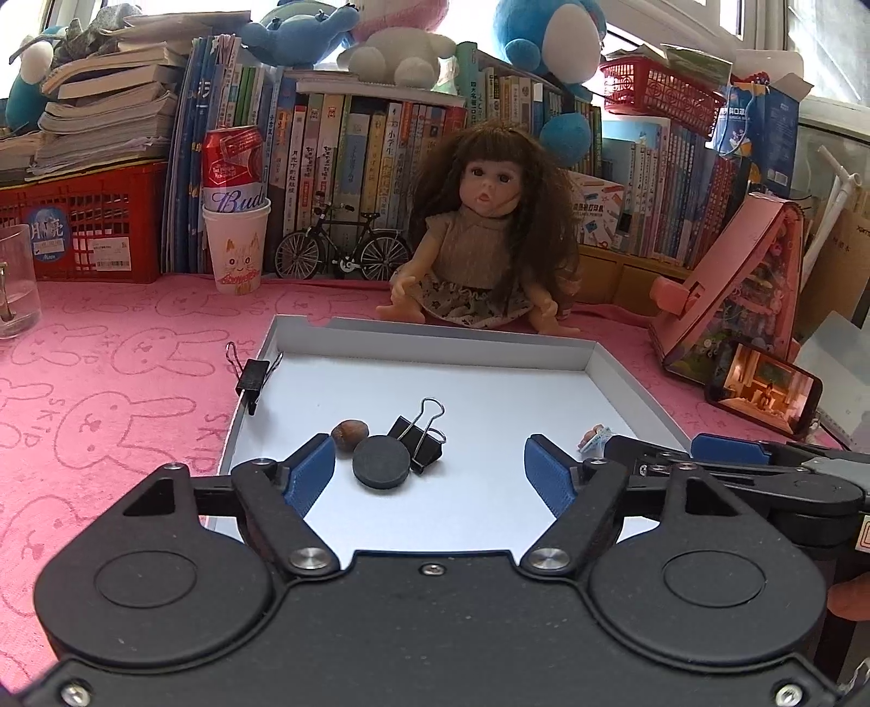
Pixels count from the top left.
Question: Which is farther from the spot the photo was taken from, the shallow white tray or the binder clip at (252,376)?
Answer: The shallow white tray

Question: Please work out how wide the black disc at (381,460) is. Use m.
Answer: 0.033 meters

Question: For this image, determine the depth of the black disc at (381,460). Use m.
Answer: 0.224 meters

